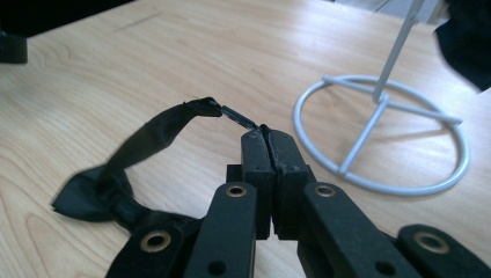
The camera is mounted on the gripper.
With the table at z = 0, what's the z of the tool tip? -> 0.064 m
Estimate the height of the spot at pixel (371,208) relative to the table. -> 0.000 m
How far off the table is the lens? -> 0.151 m
